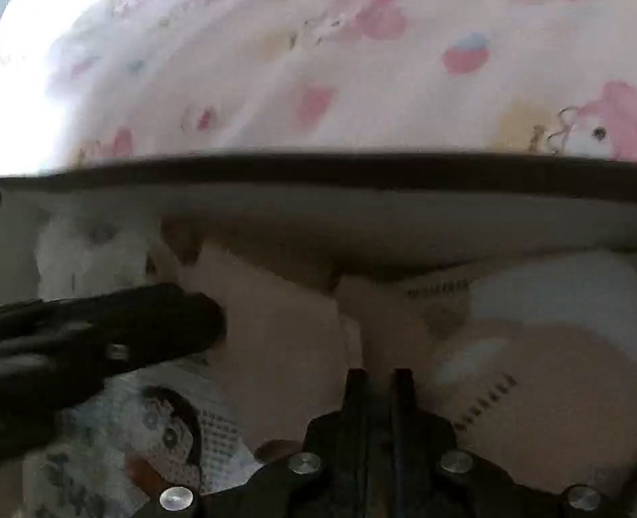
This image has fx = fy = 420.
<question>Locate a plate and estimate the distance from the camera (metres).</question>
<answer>I don't see the plate anywhere in the frame.</answer>
<question>Camera-to-spot at pixel (177, 57) range? Measure in metres.</question>
<answer>0.301 metres</answer>
<question>How much distance separates the camera from the spot at pixel (247, 70)? Measure in metres.</question>
<answer>0.261 metres</answer>
